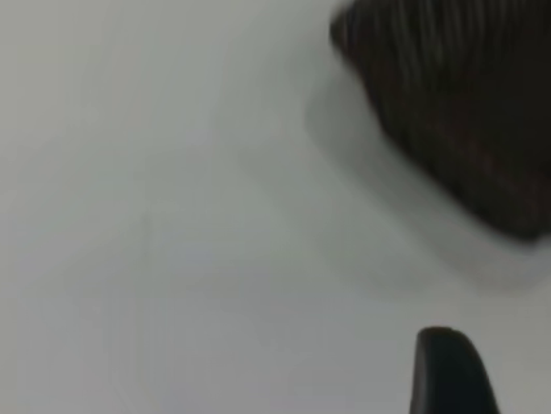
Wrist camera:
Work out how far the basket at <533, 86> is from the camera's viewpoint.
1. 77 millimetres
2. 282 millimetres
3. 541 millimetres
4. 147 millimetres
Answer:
3
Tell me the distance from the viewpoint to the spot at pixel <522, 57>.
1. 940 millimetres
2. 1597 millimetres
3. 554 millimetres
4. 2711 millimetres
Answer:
3
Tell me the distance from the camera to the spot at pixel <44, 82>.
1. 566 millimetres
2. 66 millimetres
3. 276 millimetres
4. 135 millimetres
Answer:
1
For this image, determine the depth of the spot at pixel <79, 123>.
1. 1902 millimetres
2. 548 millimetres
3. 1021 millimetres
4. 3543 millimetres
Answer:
2
